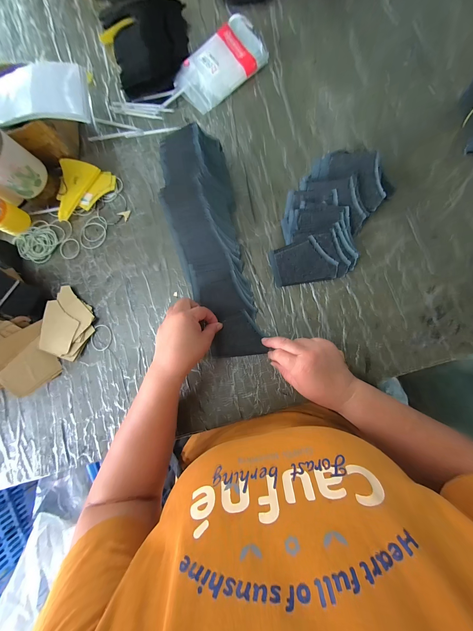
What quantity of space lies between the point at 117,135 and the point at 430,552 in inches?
28.23

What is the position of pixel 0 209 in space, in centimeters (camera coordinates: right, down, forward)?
(-43.2, -19.3, 39.9)

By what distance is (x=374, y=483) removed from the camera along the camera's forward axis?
199 mm

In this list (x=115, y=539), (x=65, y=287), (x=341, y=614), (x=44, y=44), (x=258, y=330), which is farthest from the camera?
(x=44, y=44)

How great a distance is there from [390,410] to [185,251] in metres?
0.396

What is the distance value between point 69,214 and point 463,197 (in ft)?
2.322

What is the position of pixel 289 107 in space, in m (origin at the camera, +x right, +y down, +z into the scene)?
(0.099, -0.391, 0.411)

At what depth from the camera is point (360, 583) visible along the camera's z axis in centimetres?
14.6

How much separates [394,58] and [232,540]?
0.737 meters

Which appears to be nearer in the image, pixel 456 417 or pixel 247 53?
pixel 247 53

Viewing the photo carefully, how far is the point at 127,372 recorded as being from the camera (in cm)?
39.5

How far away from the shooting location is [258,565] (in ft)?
0.542

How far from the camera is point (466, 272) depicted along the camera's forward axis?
0.348 metres

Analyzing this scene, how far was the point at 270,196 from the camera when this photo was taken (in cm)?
40.1

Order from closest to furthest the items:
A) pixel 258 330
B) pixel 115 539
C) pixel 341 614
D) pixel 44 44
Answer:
pixel 341 614
pixel 115 539
pixel 258 330
pixel 44 44

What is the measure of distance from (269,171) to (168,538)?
52.9cm

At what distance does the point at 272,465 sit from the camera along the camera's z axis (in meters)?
0.226

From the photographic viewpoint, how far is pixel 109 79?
0.464m

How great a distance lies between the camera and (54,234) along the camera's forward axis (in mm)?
438

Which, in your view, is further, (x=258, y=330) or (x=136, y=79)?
(x=136, y=79)

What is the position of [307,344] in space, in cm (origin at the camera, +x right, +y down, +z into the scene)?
(10.5, 4.2, 32.2)

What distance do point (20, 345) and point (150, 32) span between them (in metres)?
0.608

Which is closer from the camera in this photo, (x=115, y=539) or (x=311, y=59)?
(x=115, y=539)
